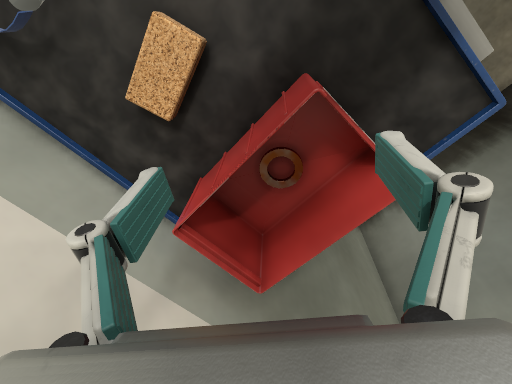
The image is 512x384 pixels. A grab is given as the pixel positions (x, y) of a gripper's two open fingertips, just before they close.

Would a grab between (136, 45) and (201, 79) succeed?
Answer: Yes

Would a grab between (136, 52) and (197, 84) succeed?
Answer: Yes

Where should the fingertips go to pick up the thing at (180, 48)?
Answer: [[136, 50], [198, 85]]

